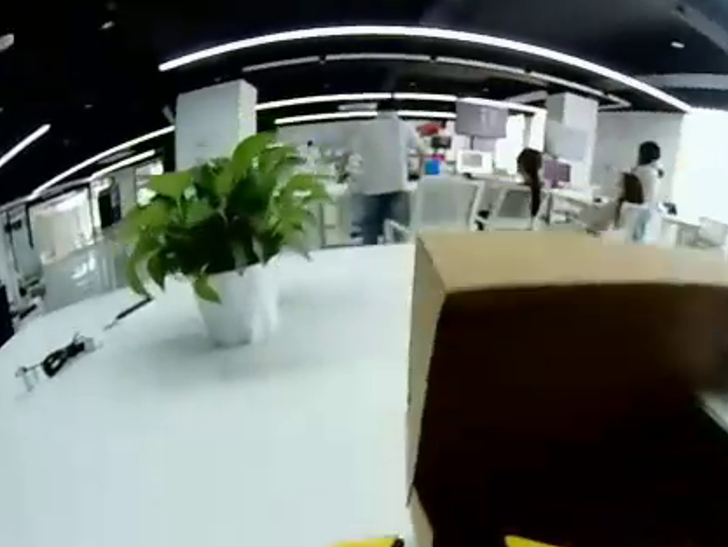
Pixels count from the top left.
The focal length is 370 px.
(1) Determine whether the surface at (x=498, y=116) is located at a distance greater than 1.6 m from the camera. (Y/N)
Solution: Y.
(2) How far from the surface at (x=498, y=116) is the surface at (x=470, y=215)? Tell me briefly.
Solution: Close to 1.49 m.
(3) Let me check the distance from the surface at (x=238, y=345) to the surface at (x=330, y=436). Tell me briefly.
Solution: Close to 0.29 m.
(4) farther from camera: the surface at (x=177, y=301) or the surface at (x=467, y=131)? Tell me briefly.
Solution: The surface at (x=467, y=131) is further.
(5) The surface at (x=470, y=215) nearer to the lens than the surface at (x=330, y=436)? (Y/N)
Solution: N.
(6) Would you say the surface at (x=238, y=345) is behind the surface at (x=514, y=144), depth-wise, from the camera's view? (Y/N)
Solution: N.
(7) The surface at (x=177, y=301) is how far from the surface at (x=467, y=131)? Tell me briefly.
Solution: 2.89 m or so.
